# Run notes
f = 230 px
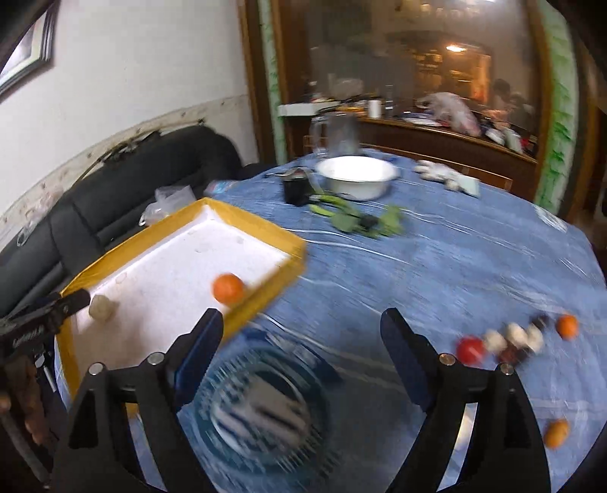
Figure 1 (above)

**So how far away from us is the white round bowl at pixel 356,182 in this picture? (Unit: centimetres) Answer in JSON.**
{"answer_cm": 36.8}

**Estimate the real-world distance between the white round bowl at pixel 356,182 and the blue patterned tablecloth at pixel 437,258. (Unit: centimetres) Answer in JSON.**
{"answer_cm": 17.8}

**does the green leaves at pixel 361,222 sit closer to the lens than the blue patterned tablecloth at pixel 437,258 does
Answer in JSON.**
{"answer": false}

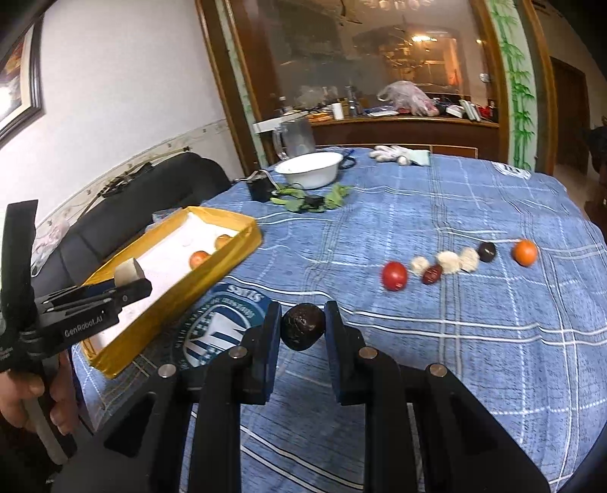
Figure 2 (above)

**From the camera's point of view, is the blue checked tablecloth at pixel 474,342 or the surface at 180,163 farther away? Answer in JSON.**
{"answer": "surface at 180,163"}

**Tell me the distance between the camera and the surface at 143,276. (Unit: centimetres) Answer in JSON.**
{"answer_cm": 19.3}

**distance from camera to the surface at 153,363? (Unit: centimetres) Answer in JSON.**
{"answer_cm": 20.4}

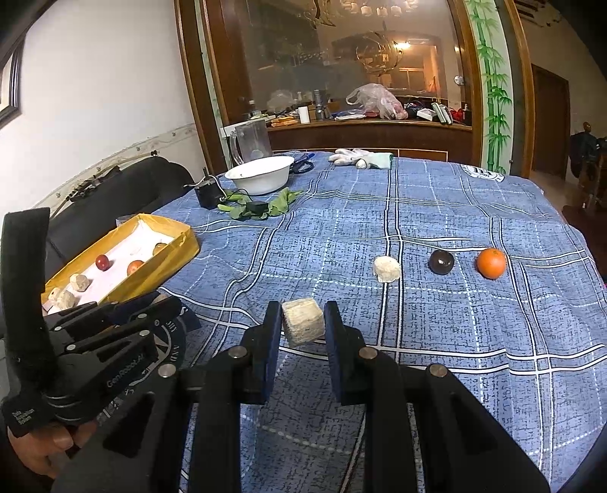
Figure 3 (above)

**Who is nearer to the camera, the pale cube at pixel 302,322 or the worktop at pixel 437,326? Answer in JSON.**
{"answer": "pale cube"}

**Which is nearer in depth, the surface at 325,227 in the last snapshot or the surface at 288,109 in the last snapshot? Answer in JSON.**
{"answer": "surface at 325,227 in the last snapshot"}

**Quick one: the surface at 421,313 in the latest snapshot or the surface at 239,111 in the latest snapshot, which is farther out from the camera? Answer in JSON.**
{"answer": "surface at 239,111 in the latest snapshot"}

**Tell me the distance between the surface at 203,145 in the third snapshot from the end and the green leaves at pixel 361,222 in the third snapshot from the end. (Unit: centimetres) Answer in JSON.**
{"answer_cm": 105.4}

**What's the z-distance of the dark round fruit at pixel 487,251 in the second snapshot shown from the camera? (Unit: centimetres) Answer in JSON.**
{"answer_cm": 21.3}

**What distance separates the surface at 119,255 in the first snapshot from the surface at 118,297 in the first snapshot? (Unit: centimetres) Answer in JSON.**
{"answer_cm": 7.0}

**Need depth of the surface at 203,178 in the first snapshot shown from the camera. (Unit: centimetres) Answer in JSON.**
{"answer_cm": 107.6}

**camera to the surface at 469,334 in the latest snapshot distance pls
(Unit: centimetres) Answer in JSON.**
{"answer_cm": 15.0}

